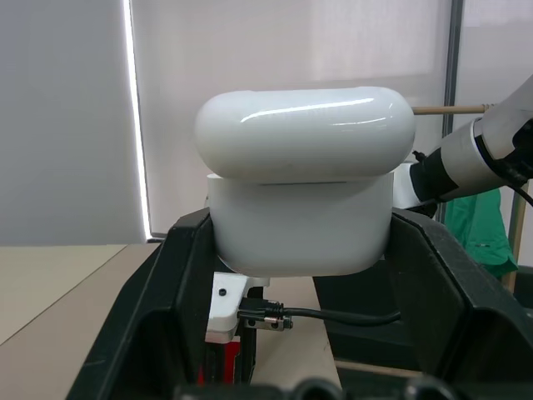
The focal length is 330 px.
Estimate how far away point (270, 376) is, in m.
0.290
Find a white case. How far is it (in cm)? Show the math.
Position in the image: (301, 220)
Edge pixels: (213, 226), (389, 224)
Apparent size = sqrt((389 - 213)^2 + (226 - 224)^2) = 176 px
True size: about 4.8 cm
Depth = focal length * true size / apparent size = 330 * 4.8 / 176 = 9.0 cm
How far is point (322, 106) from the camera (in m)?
0.070
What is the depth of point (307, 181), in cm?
8.0
